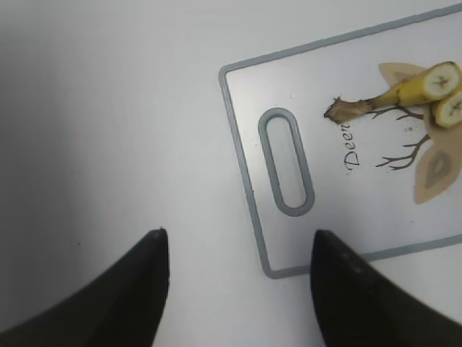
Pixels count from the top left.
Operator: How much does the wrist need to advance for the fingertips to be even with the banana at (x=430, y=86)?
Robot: 0.218 meters
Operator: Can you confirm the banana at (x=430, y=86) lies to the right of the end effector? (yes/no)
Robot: yes
